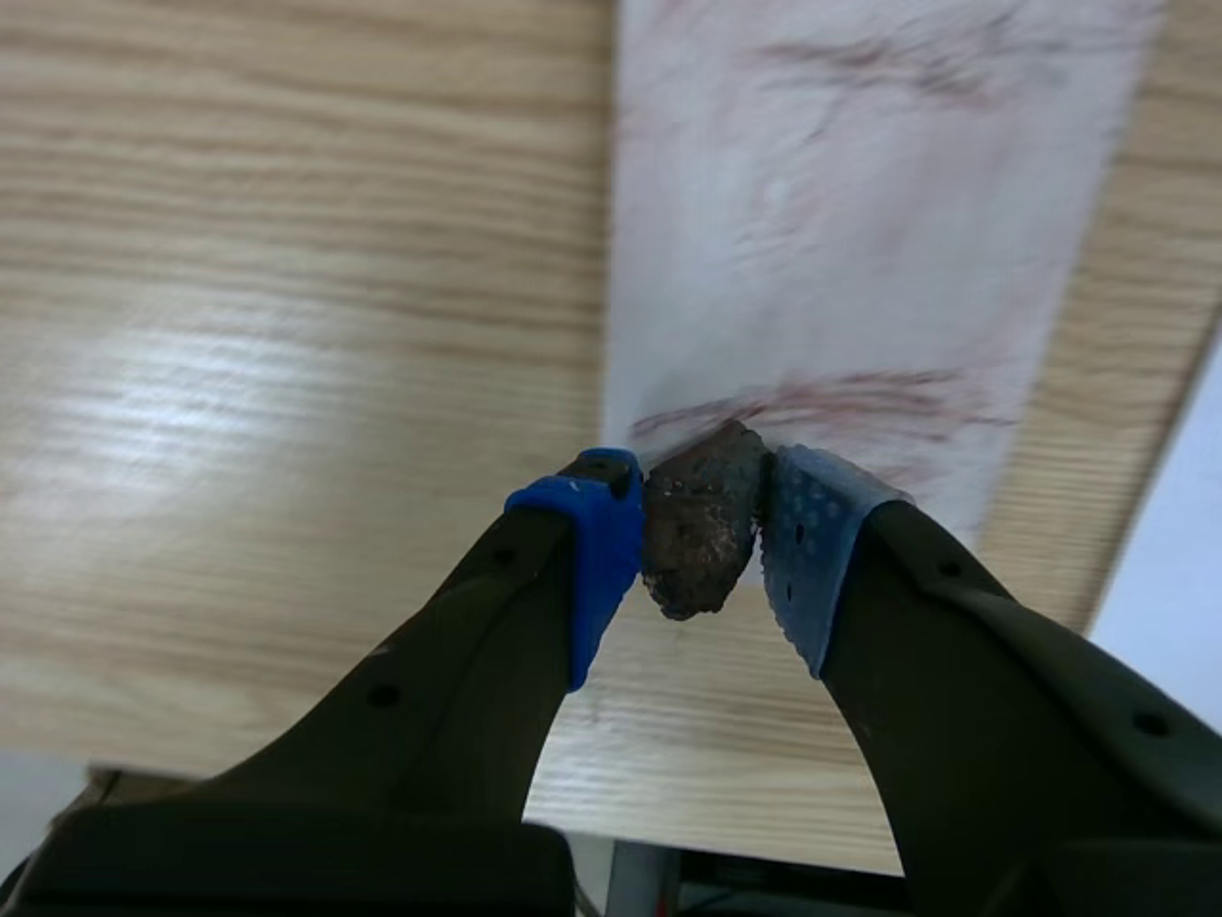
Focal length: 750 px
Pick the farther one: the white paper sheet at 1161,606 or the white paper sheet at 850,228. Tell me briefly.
That's the white paper sheet at 1161,606.
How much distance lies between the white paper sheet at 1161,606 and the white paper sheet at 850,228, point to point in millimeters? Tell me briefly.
Straight line: 96 millimetres.
